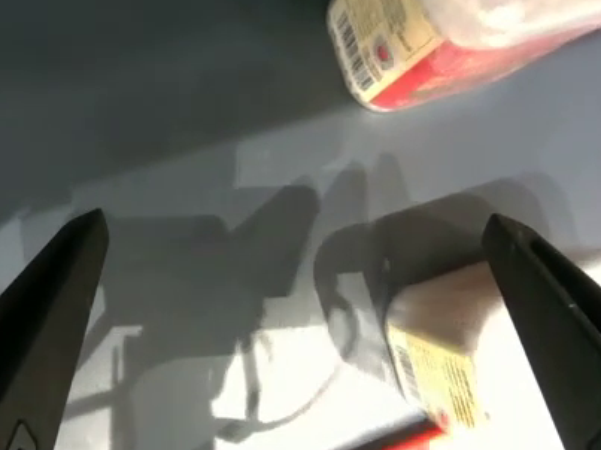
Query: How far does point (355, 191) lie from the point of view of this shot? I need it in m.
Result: About 0.208 m.
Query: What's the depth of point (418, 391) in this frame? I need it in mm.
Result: The camera is 191 mm from point (418, 391).
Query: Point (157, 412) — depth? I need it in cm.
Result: The depth is 18.0 cm.
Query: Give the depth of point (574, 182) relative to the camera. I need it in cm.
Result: 23.5 cm.
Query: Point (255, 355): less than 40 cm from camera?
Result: yes
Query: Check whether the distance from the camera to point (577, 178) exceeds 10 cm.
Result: yes
